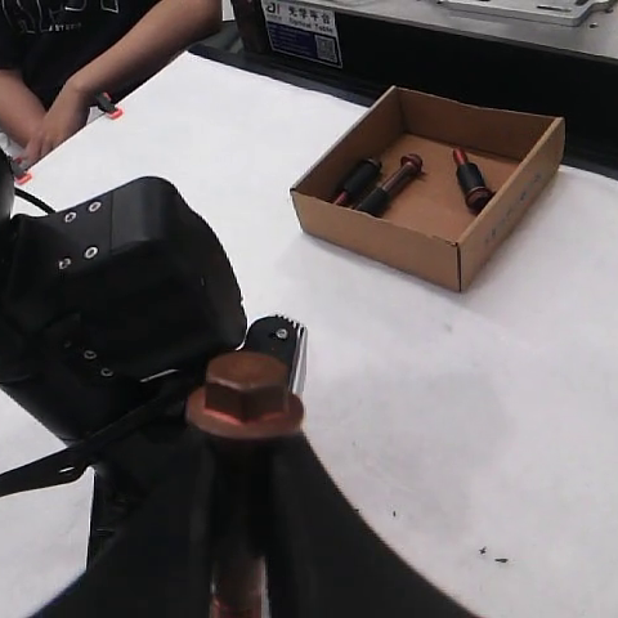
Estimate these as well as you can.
Ignore everything else; how wide is the brown cardboard box?
(A) 9.1 centimetres (B) 15.2 centimetres
B
Please tell me the depth of the brown cardboard box as seen from the camera.
(A) 29.5 centimetres (B) 46.4 centimetres
B
